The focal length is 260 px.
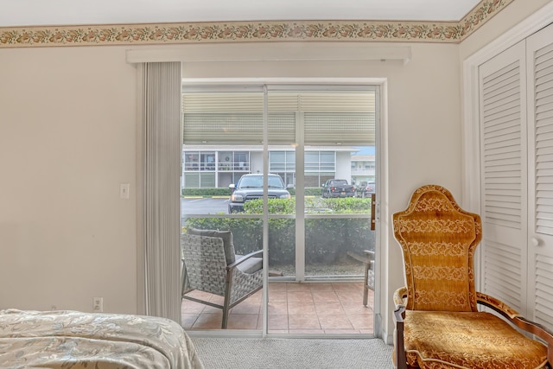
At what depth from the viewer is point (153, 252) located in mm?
2133

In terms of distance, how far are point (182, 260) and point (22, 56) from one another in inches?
85.6

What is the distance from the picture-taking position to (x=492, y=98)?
1.88 meters

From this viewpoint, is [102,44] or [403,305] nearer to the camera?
[403,305]

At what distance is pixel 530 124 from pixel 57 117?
342cm

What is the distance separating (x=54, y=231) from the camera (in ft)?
7.13

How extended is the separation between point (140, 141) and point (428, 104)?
2379 millimetres

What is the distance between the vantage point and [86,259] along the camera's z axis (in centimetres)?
217

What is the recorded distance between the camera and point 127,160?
7.09ft

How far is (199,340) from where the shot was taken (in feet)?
7.32

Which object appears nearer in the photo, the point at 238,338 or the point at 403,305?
the point at 403,305

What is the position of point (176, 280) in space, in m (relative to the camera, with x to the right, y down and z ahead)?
(-0.82, 0.79, 2.15)

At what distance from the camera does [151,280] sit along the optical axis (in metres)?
2.14

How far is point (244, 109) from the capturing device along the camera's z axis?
233 centimetres

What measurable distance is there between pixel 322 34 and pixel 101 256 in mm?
2574

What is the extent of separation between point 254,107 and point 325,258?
1501 millimetres

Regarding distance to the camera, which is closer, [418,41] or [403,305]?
[403,305]

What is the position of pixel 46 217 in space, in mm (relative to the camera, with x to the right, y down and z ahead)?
(-1917, 273, 2172)

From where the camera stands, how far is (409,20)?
2.08 m

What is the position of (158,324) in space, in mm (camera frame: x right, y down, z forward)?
(-545, 647, 1206)

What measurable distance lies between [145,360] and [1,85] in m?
2.64
